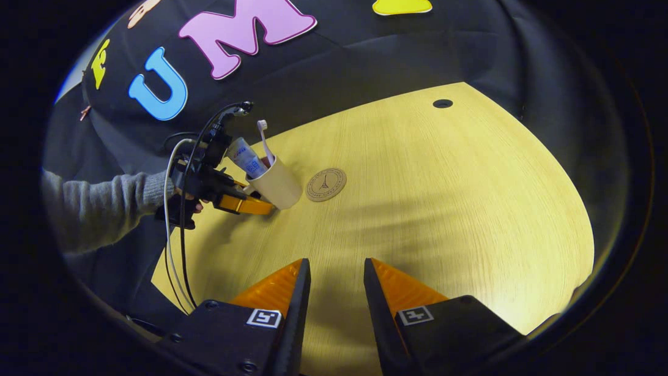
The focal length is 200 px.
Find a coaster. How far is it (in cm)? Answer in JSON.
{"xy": [326, 184], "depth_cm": 38.9}
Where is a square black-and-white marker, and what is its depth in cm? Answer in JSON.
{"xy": [263, 317], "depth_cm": 6.6}
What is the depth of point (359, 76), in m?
0.496
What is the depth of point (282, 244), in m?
0.323
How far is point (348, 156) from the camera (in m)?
0.429
